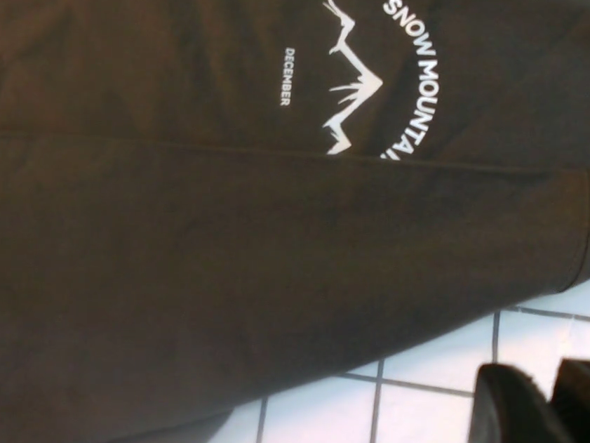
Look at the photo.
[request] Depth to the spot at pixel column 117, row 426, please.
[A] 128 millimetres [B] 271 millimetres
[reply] [B]
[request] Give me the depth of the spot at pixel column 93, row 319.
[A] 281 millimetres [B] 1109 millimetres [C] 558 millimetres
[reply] [A]
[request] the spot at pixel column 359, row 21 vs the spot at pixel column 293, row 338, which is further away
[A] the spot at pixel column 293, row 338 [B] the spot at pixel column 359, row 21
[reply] [B]
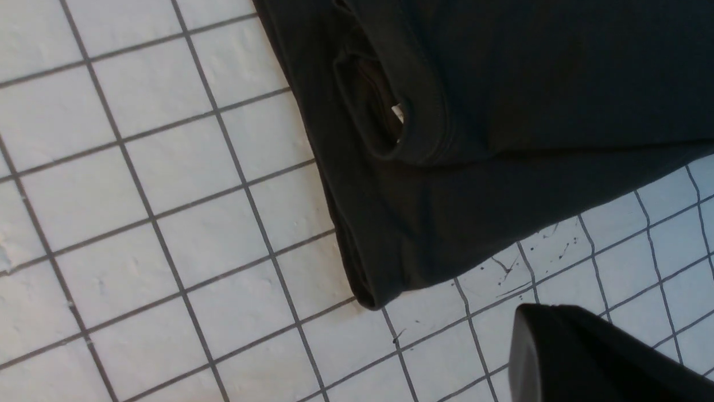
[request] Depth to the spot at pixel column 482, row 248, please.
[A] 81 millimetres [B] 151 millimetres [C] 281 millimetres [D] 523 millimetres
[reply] [C]
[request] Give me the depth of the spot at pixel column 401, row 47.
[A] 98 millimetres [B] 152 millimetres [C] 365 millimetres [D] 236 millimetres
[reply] [D]
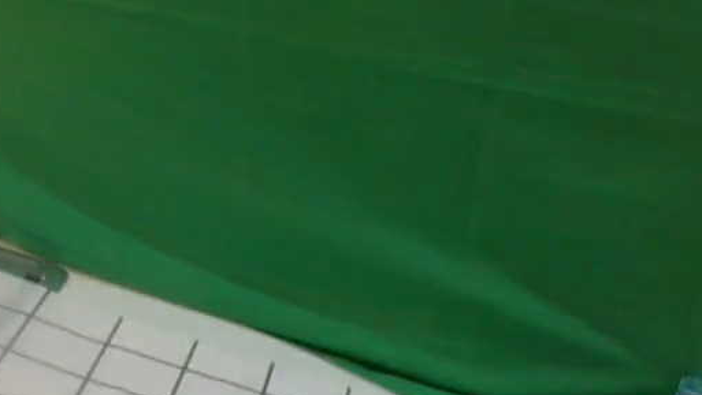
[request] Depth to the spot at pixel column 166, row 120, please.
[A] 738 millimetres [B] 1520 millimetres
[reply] [A]
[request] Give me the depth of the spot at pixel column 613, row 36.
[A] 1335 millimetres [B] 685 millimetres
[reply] [B]
